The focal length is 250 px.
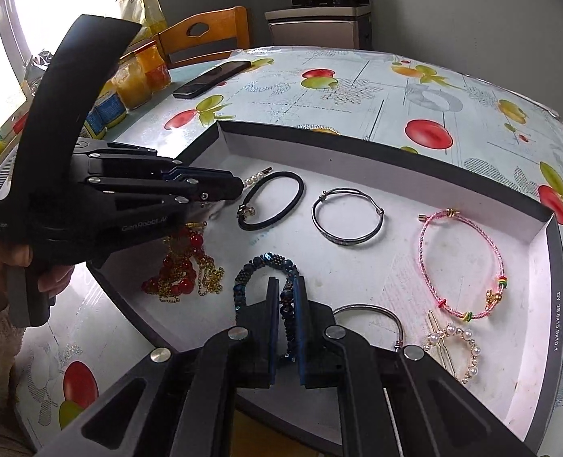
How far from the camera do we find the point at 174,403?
0.181ft

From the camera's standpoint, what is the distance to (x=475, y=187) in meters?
0.129

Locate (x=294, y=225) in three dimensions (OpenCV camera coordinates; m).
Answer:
(0.009, -0.002, 0.173)

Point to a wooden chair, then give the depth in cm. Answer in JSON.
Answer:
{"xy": [206, 33], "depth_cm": 56.7}

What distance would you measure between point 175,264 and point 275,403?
0.367ft

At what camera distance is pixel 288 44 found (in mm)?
851

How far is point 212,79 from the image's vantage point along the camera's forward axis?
0.392 m

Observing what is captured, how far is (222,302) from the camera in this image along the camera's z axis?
0.148 m

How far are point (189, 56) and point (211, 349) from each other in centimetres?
91.8

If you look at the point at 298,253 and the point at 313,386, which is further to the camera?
the point at 298,253

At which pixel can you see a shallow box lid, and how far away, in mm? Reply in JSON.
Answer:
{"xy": [367, 158], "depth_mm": 165}

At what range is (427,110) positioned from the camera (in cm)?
24.3

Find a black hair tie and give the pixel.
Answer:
(286,202)

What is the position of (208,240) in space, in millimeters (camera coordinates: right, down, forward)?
(-54, 9, 179)

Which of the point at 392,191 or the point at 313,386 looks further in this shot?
the point at 392,191

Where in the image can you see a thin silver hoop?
[372,308]

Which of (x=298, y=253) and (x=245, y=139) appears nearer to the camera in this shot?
(x=298, y=253)

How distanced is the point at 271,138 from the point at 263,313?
0.490 ft

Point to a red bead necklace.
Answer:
[181, 263]

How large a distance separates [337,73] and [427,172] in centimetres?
28.4

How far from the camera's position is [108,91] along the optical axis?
0.353 m

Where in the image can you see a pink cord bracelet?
[464,263]

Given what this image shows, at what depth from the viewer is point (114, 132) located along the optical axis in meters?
0.379
